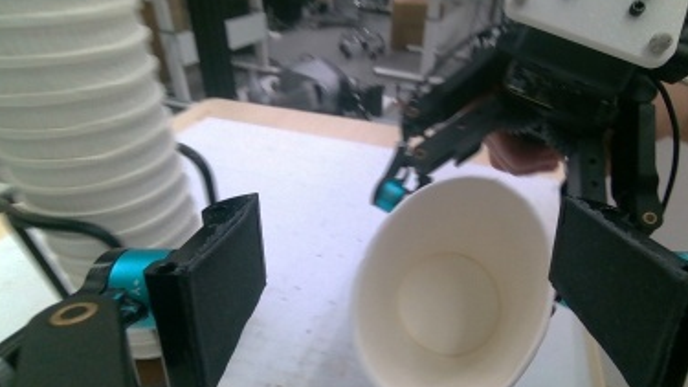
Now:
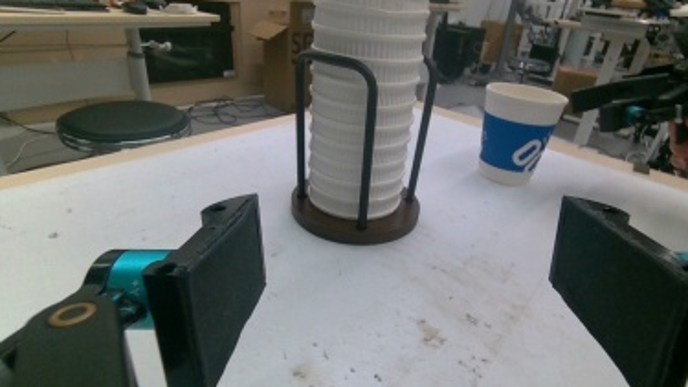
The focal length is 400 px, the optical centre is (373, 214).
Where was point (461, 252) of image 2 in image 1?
[295, 347]
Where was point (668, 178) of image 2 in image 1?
[490, 153]
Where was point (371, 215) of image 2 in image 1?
hidden
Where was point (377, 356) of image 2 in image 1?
out of view
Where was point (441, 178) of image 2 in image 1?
[269, 233]
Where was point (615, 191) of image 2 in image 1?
hidden
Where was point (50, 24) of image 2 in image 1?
out of view
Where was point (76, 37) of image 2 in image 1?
out of view
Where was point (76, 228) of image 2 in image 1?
out of view
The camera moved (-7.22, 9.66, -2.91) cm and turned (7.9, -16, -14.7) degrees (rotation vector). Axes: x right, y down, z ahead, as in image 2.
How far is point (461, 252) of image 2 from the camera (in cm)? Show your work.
In image 1: (295, 347)
Lens distortion: small
Without the rotation = (295, 347) rotated by (-7.9, 16, 14.7) degrees = (366, 396)
Shift in y = 396 − 252 = 144 px
Pixels from centre = 396 − 214 = 182 px
Depth = (focal length × move down − pixels from centre × move ahead) / shift = (400 × 9.66 − 182 × (-2.91)) / 144 = (3864 − (-529.62)) / 144 = 4393.62 / 144 = 30.5 cm
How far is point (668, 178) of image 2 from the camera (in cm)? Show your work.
In image 1: (490, 153)
Lens distortion: small
Without the rotation = (490, 153) rotated by (-7.9, 16, 14.7) degrees = (630, 255)
Shift in y = 255 − 178 = 77 px
Pixels from centre = 255 − 214 = 41 px
Depth = (focal length × move down − pixels from centre × move ahead) / shift = (400 × 9.66 − 41 × (-2.91)) / 77 = (3864 − (-119.31)) / 77 = 3983.31 / 77 = 51.7 cm
